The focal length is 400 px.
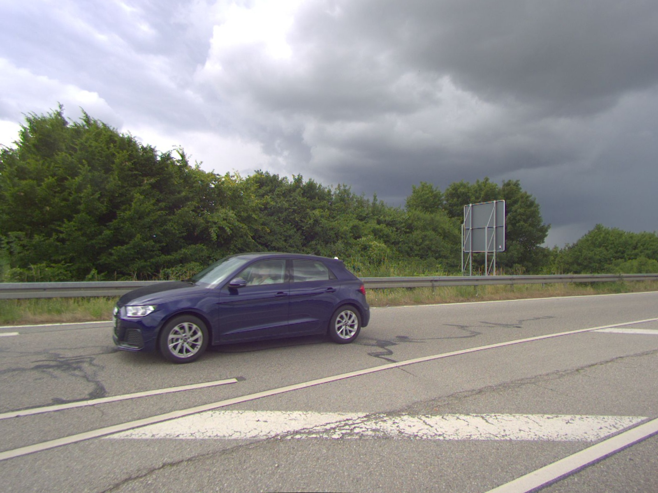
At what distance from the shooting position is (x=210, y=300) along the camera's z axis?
575 centimetres

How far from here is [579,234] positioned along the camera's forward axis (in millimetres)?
44703

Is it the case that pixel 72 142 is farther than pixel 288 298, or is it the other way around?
pixel 72 142

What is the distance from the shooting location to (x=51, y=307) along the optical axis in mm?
7838

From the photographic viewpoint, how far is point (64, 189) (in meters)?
13.8

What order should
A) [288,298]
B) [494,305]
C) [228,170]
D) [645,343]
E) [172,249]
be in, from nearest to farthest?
[288,298] → [645,343] → [494,305] → [172,249] → [228,170]

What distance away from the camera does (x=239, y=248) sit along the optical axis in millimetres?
20617

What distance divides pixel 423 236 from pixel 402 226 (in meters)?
1.50

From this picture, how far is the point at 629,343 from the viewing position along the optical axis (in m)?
6.97

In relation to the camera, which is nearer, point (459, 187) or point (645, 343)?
point (645, 343)

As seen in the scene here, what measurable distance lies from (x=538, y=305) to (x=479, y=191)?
74.3 feet

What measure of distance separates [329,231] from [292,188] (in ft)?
14.0

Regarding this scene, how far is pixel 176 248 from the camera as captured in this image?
15.2 meters

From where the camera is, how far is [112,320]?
25.1 feet

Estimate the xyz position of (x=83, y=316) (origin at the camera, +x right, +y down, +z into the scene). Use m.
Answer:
(-4.84, 1.32, 7.73)

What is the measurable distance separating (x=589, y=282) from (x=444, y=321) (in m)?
13.4

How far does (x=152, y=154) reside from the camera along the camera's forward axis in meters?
16.6

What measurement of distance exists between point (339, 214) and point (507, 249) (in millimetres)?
13907

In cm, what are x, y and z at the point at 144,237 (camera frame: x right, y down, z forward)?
(-747, -36, 1607)

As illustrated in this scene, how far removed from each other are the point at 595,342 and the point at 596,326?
1.80m

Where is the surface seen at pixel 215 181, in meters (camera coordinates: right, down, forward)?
(-4.94, -2.70, 17.40)

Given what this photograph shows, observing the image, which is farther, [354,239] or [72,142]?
[354,239]

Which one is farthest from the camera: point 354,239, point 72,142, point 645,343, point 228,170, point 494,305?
point 354,239
